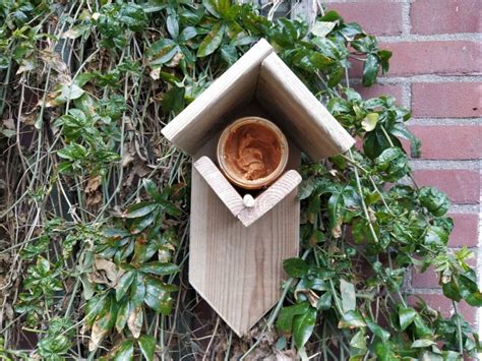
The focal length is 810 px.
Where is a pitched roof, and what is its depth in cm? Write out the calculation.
Location: (269, 96)
Edges: (192, 102), (349, 134)
Apparent size = sqrt((349 - 192)**2 + (134 - 102)**2) = 160 px
Actual size ~ 16.2 cm
Distance = focal length * actual size / apparent size = 810 * 16.2 / 160 = 82.0 cm
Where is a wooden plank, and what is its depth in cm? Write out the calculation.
Location: (240, 247)
Edges: (238, 335), (244, 107)
Apparent size = sqrt((244 - 238)**2 + (335 - 107)**2) = 228 px
Actual size ~ 26.2 cm
Distance = focal length * actual size / apparent size = 810 * 26.2 / 228 = 93.1 cm
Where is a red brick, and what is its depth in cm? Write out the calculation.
Location: (445, 305)
Edges: (410, 296), (475, 314)
Apparent size = sqrt((475 - 410)**2 + (314 - 296)**2) = 67 px
Actual size ~ 8.4 cm
Distance = focal length * actual size / apparent size = 810 * 8.4 / 67 = 101.6 cm
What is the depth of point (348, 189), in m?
0.913
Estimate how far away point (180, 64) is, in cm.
95.6
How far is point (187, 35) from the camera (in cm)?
95.4
